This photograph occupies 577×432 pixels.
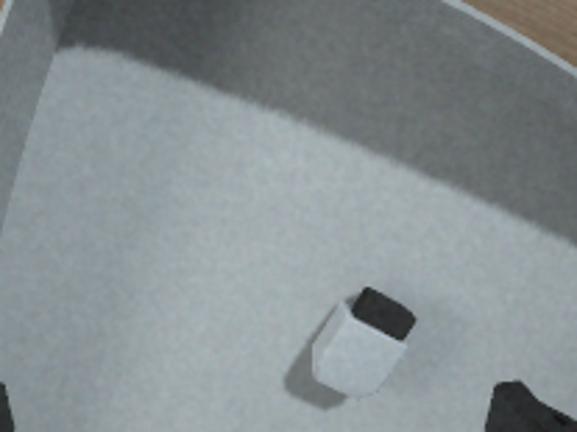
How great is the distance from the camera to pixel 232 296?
0.17m

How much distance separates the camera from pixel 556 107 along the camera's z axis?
159 millimetres

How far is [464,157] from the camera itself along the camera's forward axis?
162 mm

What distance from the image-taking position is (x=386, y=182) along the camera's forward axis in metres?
0.16

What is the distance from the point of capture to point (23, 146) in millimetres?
151

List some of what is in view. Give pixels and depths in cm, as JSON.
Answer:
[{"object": "tray", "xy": [224, 235], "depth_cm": 16.2}, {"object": "plug", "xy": [360, 344], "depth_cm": 15.5}]

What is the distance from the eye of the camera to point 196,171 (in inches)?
6.19
